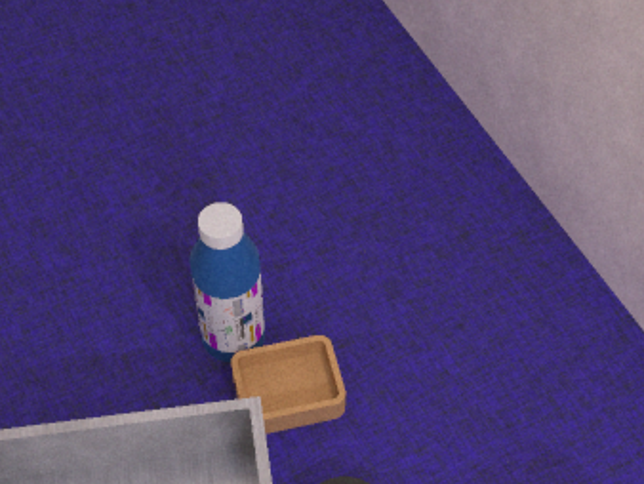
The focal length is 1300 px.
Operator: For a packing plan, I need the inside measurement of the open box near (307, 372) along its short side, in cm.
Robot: 5.1
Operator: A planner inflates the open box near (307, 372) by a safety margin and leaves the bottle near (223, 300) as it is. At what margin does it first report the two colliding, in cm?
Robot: 0.4
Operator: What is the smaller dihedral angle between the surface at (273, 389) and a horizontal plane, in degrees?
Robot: 0
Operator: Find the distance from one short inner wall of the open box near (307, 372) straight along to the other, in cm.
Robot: 6.7
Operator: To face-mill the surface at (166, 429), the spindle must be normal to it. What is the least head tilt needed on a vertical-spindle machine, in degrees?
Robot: 90
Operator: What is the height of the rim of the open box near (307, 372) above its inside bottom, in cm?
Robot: 1.8
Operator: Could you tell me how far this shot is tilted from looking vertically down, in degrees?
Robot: 36
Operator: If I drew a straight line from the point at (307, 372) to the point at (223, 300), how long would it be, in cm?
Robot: 10.2
